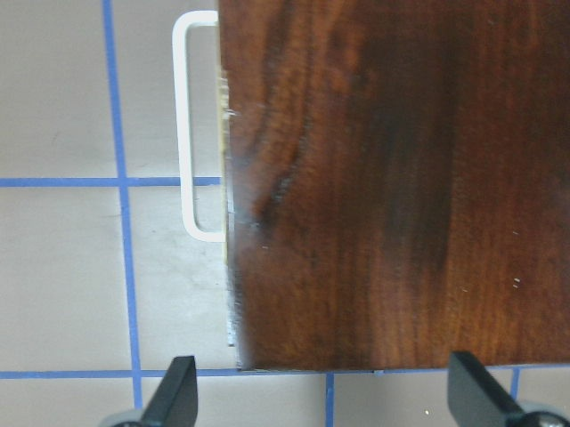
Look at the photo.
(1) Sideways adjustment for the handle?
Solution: 3.7 inches left
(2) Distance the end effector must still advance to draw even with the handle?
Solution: ~6.9 inches
